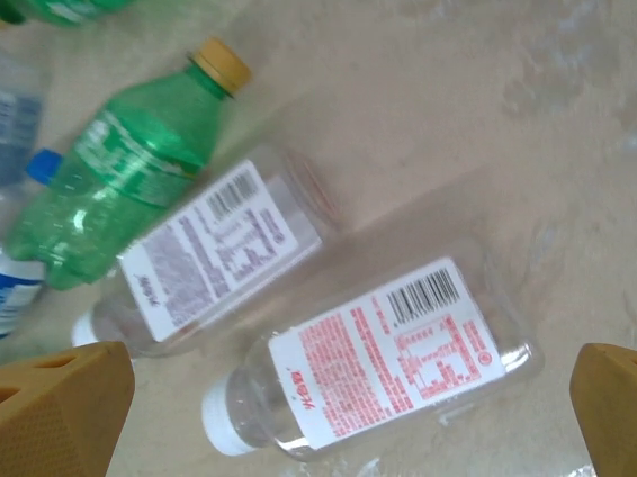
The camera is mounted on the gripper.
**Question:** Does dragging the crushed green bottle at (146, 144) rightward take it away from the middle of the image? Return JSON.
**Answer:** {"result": "no"}

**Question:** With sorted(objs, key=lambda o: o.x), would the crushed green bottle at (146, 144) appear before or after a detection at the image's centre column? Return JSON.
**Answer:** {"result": "before"}

